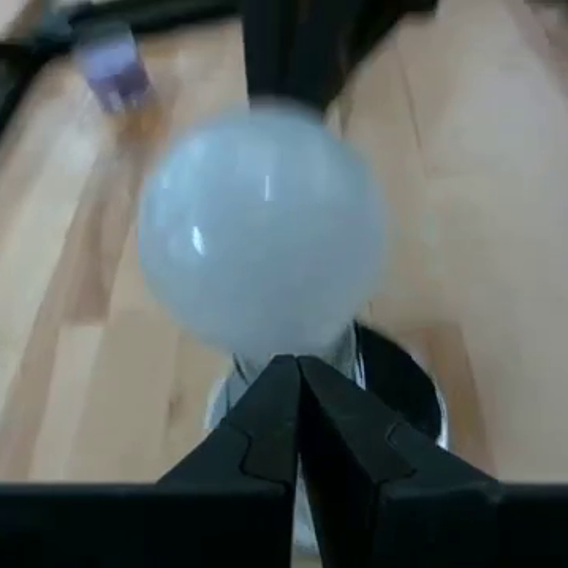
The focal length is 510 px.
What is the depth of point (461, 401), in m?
0.212
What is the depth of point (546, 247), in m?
0.247
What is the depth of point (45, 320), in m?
0.295
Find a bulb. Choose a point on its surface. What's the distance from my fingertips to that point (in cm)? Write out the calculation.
Where the fingertips would meet: at (297, 378), depth: about 11.0 cm
Bulb: at (261, 220), depth: about 11.3 cm
Ahead = object depth - fingertip depth = 11.3 - 11.0 = 0.3 cm
Right of the fingertips: about -0.7 cm
Down from the fingertips: about -3.4 cm
Distance = sqrt(ahead^2 + right^2 + down^2) = sqrt(0.3^2 + (-0.7)^2 + (-3.4)^2) = 3.5 cm
